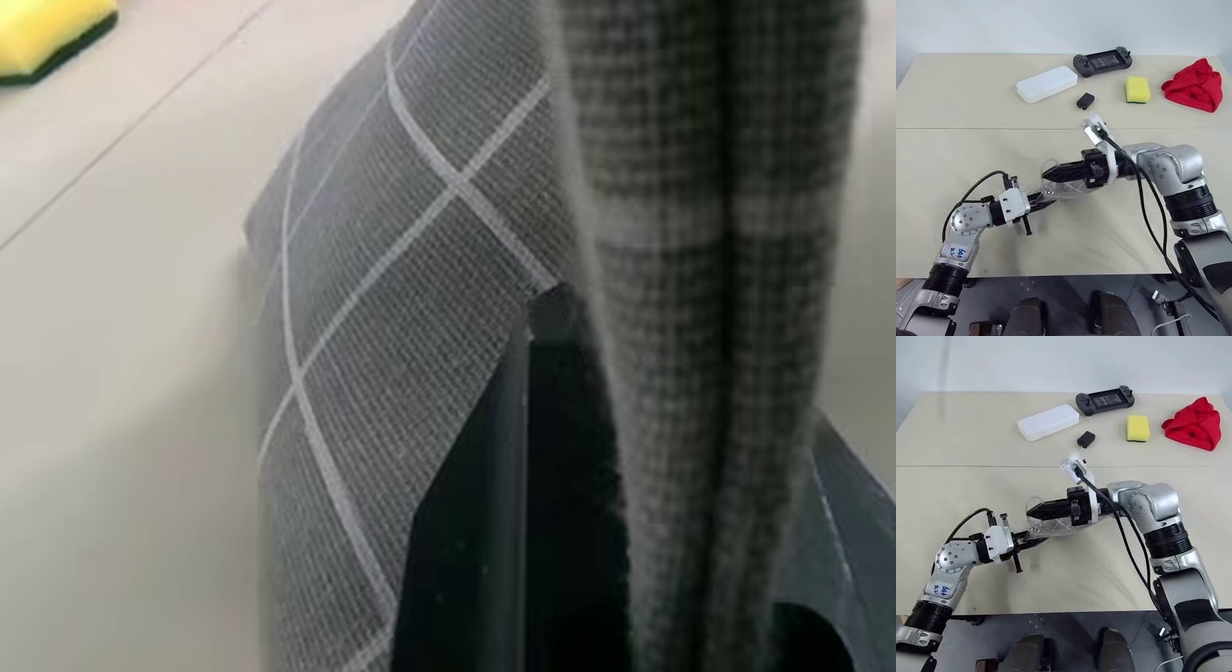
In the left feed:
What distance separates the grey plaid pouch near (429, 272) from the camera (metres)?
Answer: The range from the camera to the grey plaid pouch near (429, 272) is 0.12 m.
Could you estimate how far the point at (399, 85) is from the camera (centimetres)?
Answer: The z-distance from the camera to the point at (399, 85) is 14 cm.
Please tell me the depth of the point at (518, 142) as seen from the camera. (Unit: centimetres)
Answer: The camera is separated from the point at (518, 142) by 12 cm.
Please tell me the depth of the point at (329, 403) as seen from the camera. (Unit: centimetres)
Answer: Looking through the camera, the point at (329, 403) is about 12 cm away.
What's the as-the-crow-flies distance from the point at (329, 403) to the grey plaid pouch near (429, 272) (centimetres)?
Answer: The straight-line distance between the point at (329, 403) and the grey plaid pouch near (429, 272) is 2 cm.
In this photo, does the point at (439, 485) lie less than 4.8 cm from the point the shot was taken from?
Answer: no
